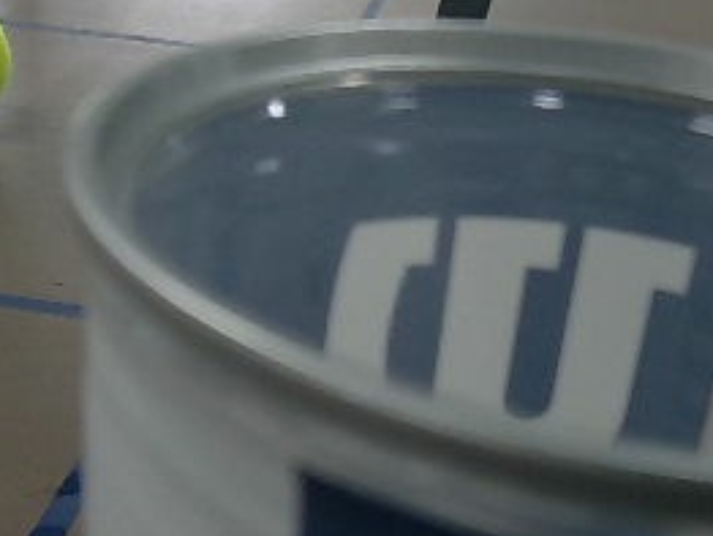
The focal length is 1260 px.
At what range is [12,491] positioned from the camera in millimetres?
401

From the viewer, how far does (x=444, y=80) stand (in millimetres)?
214

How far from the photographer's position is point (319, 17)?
3.196 ft

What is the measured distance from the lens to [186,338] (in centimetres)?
12.6

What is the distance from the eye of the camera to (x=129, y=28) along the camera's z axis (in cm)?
89.5

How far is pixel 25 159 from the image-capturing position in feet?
2.161

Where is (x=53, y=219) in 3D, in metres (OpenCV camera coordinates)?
(-0.142, -0.023, 0.594)

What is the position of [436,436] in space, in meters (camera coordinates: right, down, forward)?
(0.008, 0.017, 0.127)

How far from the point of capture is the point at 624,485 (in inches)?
5.00

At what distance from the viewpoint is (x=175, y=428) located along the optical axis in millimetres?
136

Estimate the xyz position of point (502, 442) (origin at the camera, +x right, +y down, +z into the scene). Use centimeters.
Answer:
(1.5, 1.8, 12.7)

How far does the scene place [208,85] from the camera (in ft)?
0.671
